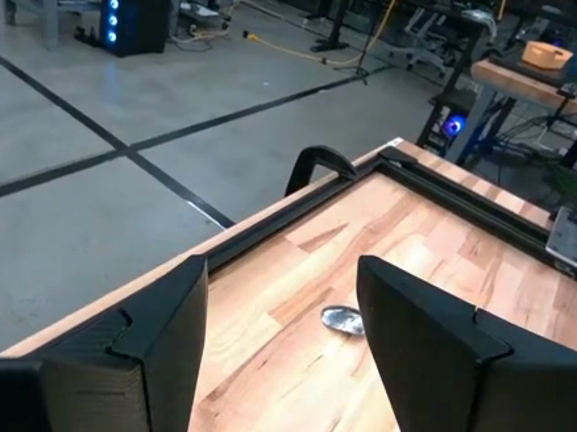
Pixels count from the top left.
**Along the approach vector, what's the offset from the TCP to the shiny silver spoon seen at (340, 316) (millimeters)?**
About 292 millimeters.

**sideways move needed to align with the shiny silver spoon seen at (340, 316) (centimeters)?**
9.2 centimeters right.

